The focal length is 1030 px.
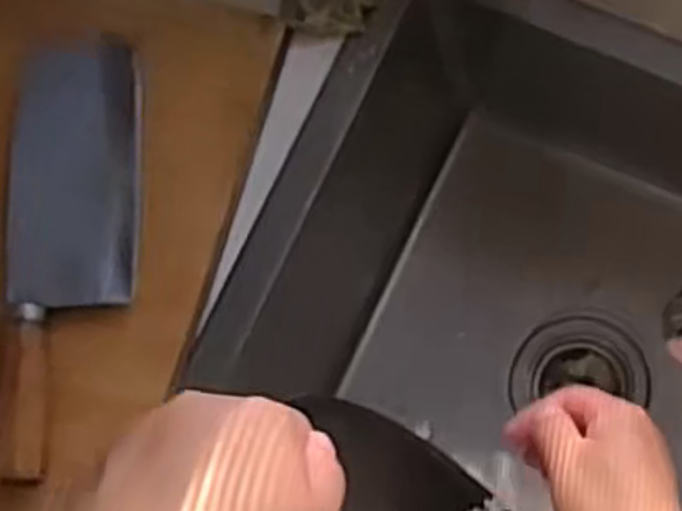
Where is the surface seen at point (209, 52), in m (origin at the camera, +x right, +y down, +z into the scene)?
(-0.072, -0.121, 0.703)

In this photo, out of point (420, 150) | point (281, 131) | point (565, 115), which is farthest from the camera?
point (565, 115)

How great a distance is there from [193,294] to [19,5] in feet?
0.66

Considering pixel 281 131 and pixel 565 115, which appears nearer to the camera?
pixel 281 131

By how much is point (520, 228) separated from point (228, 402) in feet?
2.14

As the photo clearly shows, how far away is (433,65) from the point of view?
76.4 centimetres

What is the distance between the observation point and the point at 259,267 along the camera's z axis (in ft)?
2.22

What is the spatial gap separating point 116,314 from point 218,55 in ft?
0.56

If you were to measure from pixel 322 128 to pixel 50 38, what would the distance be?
0.17 meters

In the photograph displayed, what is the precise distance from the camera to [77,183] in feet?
2.26

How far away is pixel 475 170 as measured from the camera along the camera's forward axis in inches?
39.17

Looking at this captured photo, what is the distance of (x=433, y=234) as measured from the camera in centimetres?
101.4

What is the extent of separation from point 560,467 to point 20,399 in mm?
314

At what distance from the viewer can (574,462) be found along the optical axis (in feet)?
1.59

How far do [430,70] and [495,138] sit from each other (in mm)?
234

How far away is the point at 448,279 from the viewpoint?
1022 mm

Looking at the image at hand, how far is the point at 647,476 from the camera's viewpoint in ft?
1.54

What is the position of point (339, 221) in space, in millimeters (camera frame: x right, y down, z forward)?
(3, -21, 723)

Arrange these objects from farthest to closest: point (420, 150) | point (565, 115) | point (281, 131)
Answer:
point (565, 115) > point (420, 150) > point (281, 131)

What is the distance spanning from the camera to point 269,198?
684 mm

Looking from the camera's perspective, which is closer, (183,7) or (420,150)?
(183,7)

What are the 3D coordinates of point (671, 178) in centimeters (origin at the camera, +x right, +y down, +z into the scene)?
(30.1, -7.5, 92.8)
